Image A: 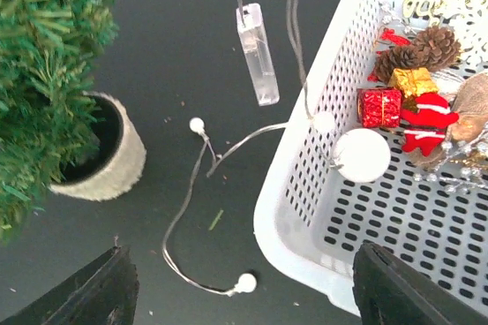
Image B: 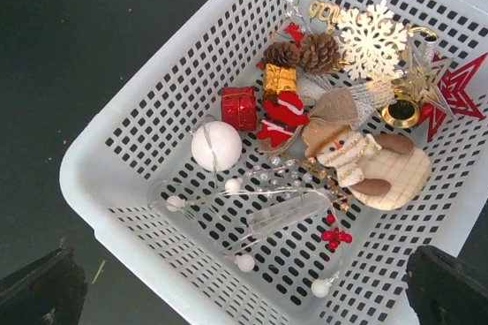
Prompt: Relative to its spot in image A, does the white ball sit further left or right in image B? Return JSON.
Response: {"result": "left"}

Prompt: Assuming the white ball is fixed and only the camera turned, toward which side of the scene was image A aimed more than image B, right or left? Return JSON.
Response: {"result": "left"}

